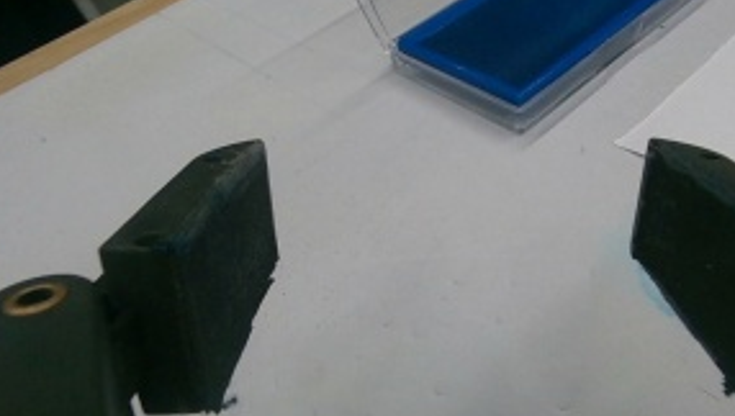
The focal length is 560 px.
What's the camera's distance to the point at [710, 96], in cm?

~21.9cm.

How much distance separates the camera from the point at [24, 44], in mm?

~1595mm.

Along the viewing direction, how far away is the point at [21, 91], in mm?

~379mm.

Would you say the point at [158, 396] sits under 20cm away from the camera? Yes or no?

Yes.

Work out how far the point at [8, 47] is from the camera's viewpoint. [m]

~1.589m.

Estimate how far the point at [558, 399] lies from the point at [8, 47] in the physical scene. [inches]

~71.5in.

